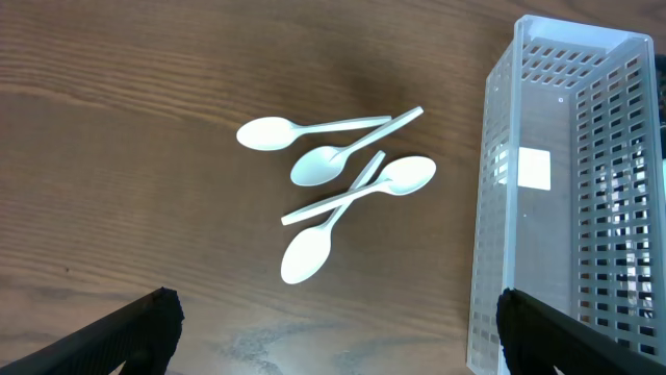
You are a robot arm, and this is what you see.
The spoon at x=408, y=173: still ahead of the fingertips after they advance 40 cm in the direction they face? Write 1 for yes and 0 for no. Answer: 0
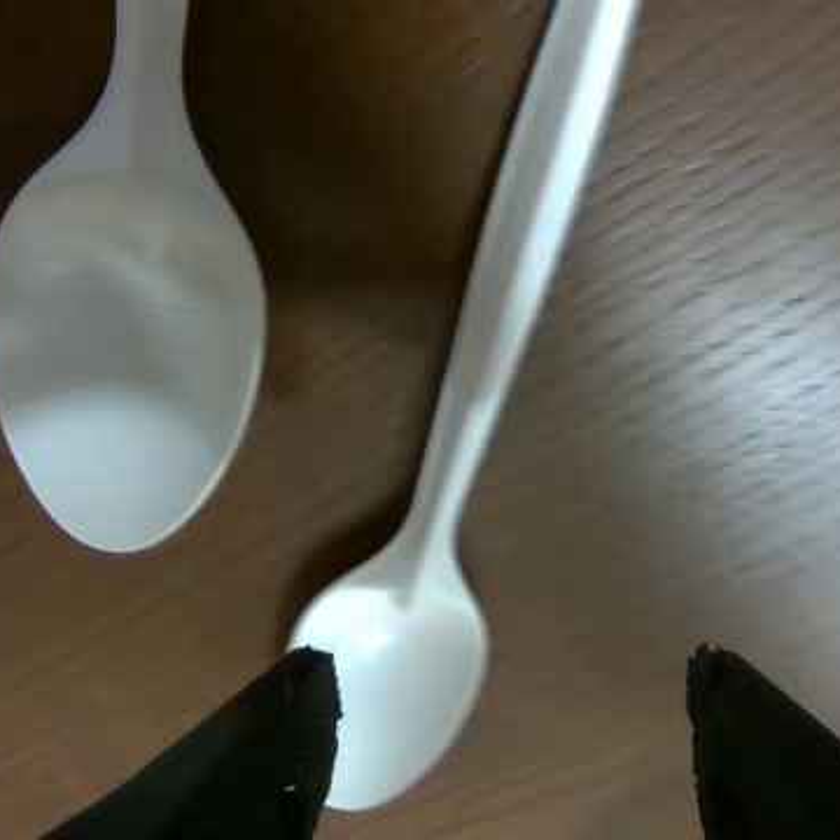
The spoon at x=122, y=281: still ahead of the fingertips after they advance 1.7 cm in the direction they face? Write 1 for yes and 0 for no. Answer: 1
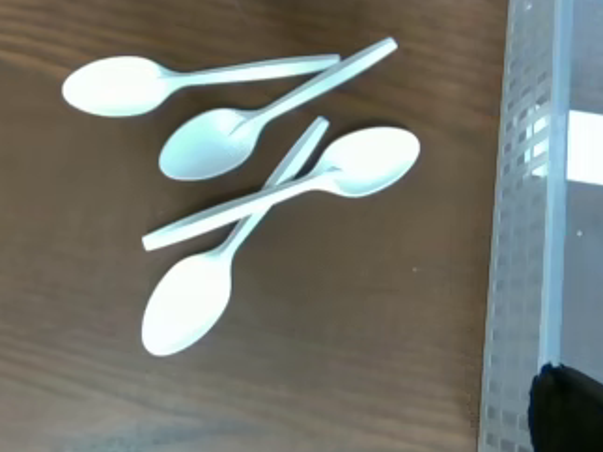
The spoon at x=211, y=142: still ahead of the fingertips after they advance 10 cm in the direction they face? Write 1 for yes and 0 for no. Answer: 1
